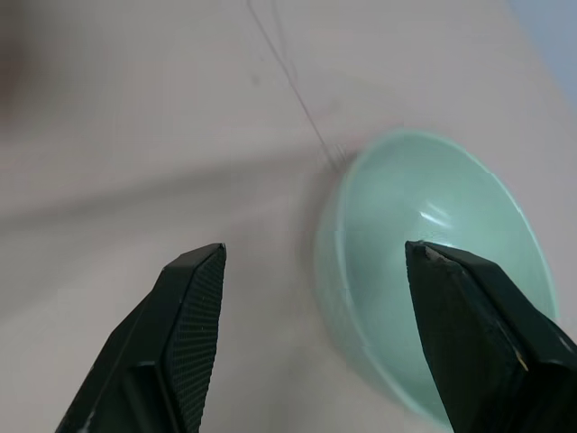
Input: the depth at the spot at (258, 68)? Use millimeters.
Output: ~224 mm.
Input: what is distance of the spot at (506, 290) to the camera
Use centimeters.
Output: ~6.7 cm.
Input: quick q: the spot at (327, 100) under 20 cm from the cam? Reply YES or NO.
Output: NO.
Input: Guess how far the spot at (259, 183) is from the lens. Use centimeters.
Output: ~19.3 cm.
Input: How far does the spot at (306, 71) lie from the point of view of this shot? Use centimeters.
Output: ~24.3 cm.
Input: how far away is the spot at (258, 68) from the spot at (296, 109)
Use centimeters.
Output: ~3.5 cm.
